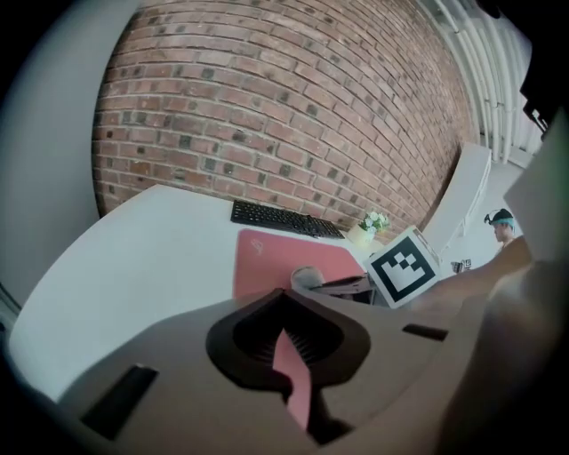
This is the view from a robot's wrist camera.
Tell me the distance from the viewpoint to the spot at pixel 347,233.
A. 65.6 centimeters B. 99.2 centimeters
A. 65.6 centimeters
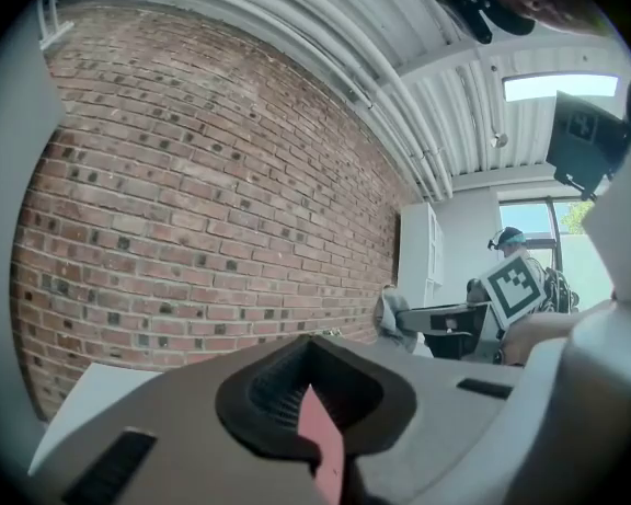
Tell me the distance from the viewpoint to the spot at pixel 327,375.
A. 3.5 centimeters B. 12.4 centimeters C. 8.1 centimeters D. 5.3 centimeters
C. 8.1 centimeters
